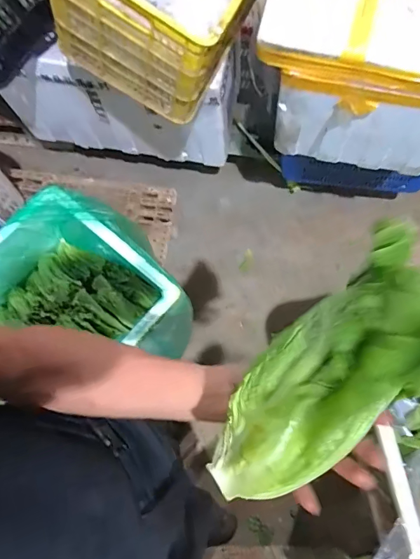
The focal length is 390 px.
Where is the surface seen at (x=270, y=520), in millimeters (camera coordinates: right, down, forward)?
(217, 858, 1290)

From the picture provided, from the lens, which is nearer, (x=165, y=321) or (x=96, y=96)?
(x=165, y=321)

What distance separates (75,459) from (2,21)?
1.157 m

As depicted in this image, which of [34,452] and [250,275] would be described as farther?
[250,275]

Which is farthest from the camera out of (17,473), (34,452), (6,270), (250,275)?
(250,275)

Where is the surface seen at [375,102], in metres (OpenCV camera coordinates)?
(0.391, -0.407, 0.892)

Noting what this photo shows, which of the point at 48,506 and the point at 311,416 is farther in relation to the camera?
the point at 48,506

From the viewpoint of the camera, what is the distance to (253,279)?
4.919ft

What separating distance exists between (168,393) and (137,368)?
0.040 m

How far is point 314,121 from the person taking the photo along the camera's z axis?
39.81 inches

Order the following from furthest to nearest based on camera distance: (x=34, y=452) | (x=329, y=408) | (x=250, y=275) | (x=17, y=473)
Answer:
(x=250, y=275)
(x=34, y=452)
(x=17, y=473)
(x=329, y=408)

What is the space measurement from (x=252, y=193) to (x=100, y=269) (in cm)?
82.0

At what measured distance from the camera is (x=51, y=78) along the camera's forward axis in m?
1.298

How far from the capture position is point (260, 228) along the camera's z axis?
1589 millimetres

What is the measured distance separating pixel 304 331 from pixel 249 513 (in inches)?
52.26

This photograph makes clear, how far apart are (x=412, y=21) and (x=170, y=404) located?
994 millimetres

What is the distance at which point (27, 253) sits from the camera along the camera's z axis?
118.2 cm

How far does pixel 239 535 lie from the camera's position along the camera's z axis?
4.238 feet

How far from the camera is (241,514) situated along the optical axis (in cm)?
133.1

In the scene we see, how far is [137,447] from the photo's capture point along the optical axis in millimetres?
503

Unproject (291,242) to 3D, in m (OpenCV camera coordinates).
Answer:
(0.323, -0.135, 1.472)

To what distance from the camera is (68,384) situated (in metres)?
0.401

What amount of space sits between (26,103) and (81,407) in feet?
4.447
